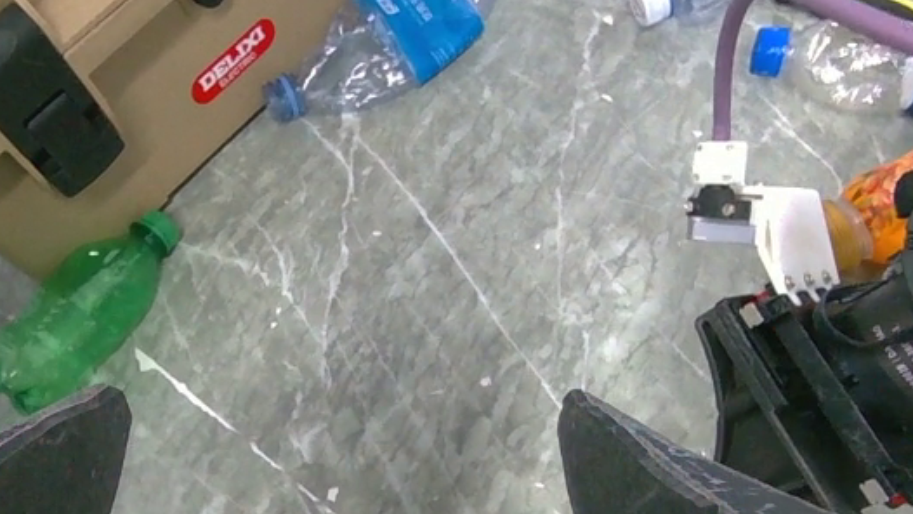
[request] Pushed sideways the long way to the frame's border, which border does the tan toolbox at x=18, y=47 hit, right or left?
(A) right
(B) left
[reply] A
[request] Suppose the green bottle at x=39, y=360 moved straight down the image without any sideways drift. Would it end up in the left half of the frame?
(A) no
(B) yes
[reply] B
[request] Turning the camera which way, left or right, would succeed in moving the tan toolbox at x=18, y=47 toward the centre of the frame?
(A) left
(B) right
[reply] A
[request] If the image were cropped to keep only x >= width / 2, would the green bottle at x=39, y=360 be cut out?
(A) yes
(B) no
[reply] A
